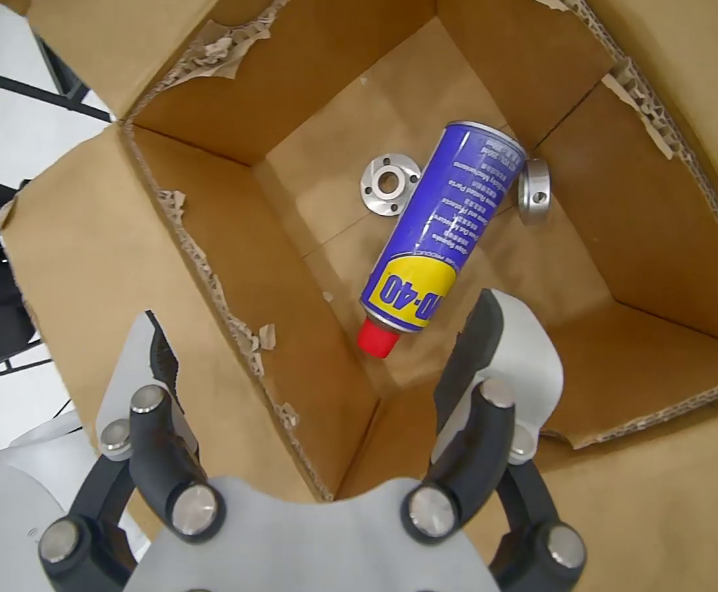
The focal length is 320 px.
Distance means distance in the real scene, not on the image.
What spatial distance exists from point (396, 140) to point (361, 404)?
245 mm

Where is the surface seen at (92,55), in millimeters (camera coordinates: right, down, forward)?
(-160, -145, 162)

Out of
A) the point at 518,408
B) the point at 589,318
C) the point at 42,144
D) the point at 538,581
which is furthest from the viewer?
the point at 42,144

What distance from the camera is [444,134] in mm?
236

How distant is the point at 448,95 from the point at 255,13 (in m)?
0.177

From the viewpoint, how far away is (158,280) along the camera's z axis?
0.194 meters

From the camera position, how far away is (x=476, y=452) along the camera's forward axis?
7.2cm

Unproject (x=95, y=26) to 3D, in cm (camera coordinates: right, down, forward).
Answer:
(-15.3, -15.7, 15.4)

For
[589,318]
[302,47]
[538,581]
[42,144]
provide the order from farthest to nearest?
[42,144], [589,318], [302,47], [538,581]

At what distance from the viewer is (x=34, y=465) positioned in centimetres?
32.8

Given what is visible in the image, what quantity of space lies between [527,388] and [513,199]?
0.239 metres

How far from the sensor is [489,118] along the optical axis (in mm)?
272

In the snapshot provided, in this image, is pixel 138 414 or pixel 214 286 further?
pixel 214 286

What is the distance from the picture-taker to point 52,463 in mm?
338

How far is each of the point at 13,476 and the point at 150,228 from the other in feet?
1.210

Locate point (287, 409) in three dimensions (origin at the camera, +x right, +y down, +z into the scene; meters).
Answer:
(-0.046, 0.075, 0.212)

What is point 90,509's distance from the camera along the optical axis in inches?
2.59

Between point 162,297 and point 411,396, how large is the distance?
0.225 metres

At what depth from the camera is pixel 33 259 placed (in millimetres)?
194

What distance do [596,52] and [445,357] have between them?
250 mm

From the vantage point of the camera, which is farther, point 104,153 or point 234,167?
point 234,167

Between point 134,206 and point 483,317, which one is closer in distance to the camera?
point 483,317

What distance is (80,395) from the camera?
0.199 metres
